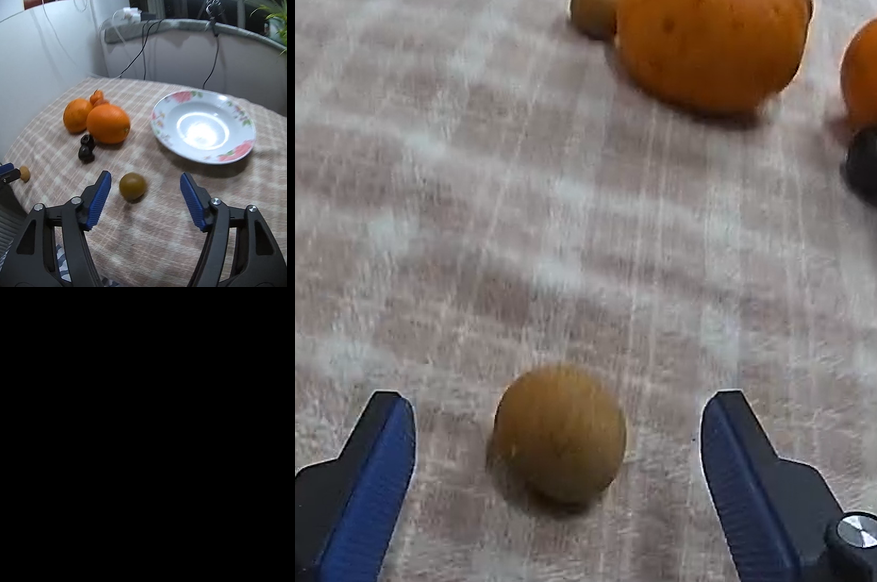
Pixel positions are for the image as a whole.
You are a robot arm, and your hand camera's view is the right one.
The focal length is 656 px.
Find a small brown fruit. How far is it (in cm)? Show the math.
Pixel: (559, 435)
Edges: (504, 392), (615, 478)
Apparent size = sqrt((615 - 504)**2 + (478 - 392)**2) = 140 px
Actual size ~ 3.0 cm
Depth = focal length * actual size / apparent size = 656 * 3.0 / 140 = 14.1 cm
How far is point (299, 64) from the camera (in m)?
0.236
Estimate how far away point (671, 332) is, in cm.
17.6
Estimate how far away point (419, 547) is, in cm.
13.2
